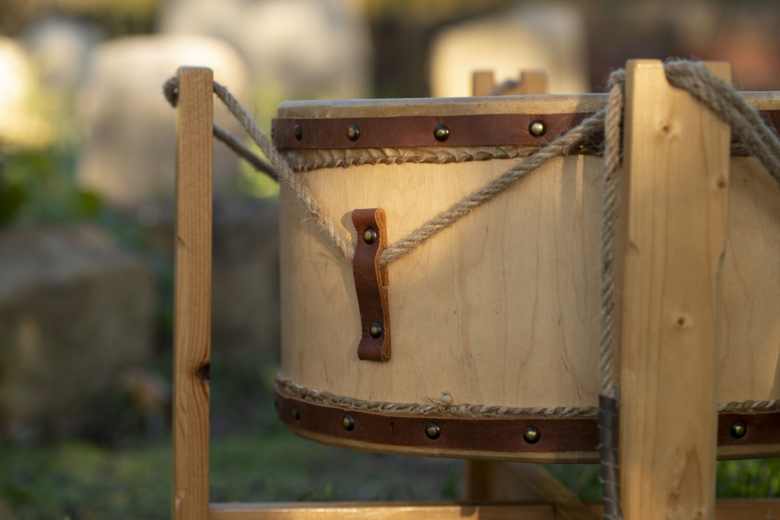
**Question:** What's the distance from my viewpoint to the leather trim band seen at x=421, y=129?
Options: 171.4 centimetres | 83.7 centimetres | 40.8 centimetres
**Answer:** 83.7 centimetres

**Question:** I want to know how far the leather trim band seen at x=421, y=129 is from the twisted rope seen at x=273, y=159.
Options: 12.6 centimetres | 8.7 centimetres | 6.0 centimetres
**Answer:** 12.6 centimetres

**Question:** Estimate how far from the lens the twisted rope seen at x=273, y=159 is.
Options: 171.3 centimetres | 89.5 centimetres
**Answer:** 89.5 centimetres

